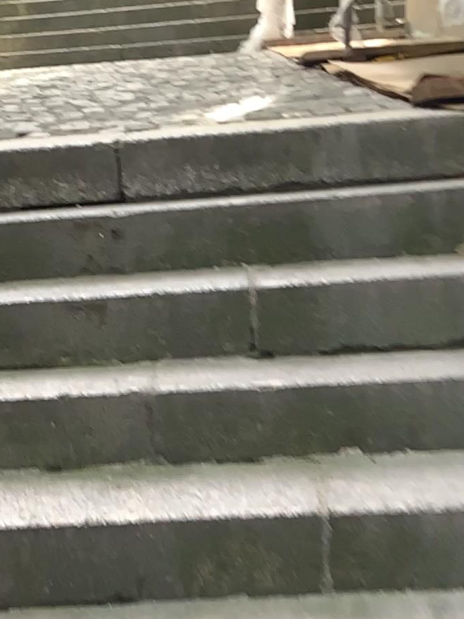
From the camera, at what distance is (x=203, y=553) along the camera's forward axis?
1953 millimetres

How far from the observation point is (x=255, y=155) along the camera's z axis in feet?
9.84

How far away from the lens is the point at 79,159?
9.90 feet

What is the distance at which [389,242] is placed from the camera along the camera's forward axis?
9.10 feet

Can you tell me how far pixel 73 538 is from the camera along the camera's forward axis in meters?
1.96

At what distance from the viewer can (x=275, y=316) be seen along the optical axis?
253 cm

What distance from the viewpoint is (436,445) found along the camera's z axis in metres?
2.22

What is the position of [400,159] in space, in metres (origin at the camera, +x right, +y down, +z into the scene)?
(0.45, -0.40, 3.01)

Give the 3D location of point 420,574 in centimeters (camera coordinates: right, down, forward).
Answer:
(33, 47, 194)

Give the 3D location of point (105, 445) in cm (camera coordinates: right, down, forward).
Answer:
(-26, 28, 223)

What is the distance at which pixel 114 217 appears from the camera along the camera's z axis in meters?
2.94

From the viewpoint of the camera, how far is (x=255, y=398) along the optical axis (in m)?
2.25
